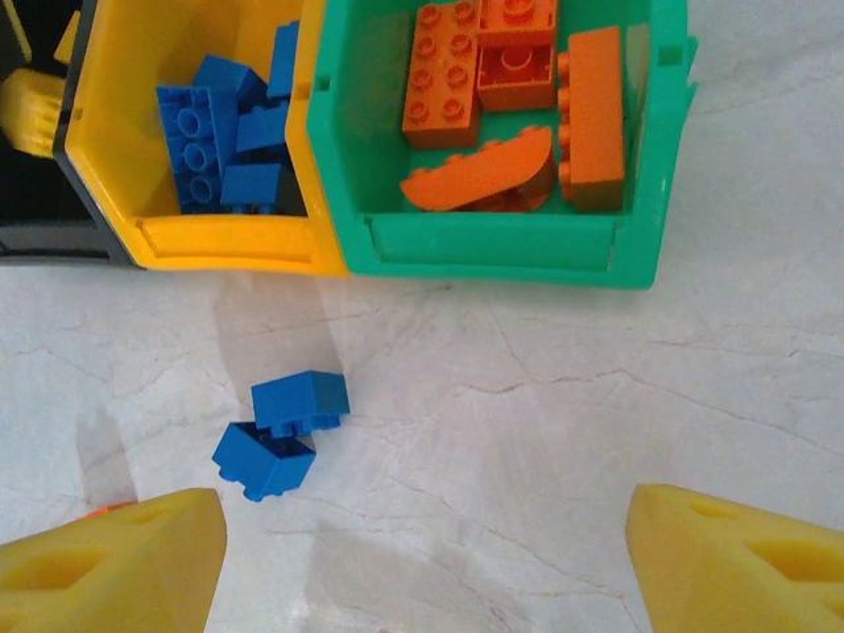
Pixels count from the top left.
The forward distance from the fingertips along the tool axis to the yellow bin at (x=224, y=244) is 15.8 centimetres.
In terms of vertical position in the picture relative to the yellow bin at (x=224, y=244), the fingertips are further down.
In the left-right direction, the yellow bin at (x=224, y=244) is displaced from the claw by 8.9 centimetres to the left.
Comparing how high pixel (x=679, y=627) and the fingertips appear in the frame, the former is lower.
